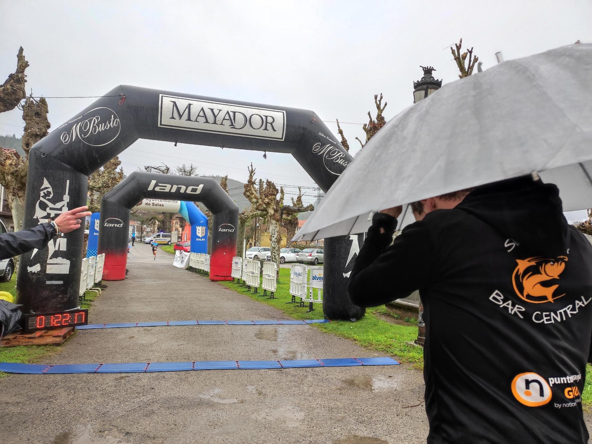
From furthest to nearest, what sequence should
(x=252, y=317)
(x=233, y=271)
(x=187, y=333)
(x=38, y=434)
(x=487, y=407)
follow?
(x=233, y=271)
(x=252, y=317)
(x=187, y=333)
(x=38, y=434)
(x=487, y=407)

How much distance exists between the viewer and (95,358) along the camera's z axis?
19.7ft

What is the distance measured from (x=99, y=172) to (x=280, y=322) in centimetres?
1727

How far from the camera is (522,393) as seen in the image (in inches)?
50.8

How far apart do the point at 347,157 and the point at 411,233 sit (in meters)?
7.77

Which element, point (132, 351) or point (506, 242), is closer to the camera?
point (506, 242)

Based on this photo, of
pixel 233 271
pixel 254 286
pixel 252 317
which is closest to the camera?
pixel 252 317

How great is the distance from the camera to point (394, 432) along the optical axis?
3791 millimetres

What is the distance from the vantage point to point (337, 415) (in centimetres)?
412

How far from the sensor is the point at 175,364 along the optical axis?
5793 millimetres

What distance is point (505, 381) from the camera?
1.30 metres

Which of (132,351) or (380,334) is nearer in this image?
(132,351)

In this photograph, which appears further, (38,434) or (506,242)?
(38,434)

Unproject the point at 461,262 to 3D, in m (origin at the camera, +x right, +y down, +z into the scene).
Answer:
(0.54, 0.13, 1.34)

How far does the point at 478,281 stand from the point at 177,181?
16.7m

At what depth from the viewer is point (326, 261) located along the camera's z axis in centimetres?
913

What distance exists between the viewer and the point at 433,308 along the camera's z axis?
1.41m

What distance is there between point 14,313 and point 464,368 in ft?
20.2

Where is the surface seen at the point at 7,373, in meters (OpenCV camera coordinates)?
(-3.62, 1.90, 5.20)

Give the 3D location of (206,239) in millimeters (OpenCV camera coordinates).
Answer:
(-5108, 1002, 23687)

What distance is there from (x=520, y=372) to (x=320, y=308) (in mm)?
9940

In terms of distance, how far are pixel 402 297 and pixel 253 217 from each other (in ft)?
78.5

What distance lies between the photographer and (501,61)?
1.61 meters
